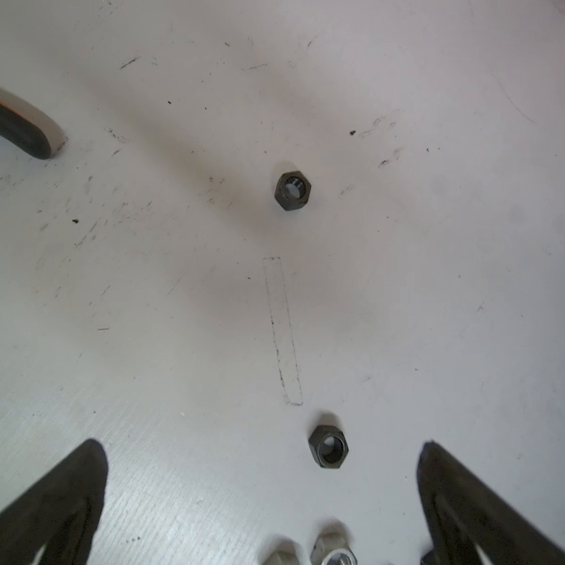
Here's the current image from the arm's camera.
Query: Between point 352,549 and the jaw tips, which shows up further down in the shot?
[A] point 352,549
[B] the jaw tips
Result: A
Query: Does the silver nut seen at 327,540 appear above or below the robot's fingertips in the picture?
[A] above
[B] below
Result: B
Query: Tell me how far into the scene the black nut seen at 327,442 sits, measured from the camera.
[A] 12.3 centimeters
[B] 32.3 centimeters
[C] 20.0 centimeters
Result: C
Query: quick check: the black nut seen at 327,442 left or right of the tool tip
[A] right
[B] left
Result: A
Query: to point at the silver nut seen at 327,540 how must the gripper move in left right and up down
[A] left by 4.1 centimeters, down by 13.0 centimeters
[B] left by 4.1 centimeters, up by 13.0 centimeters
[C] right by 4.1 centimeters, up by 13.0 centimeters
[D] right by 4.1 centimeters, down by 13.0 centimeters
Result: D
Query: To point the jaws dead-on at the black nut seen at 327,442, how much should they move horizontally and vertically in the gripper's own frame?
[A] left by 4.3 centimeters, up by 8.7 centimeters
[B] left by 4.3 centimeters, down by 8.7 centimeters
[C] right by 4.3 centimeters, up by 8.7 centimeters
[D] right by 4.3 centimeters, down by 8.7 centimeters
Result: D
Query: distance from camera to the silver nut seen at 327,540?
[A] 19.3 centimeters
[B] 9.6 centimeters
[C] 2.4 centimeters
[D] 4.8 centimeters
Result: A
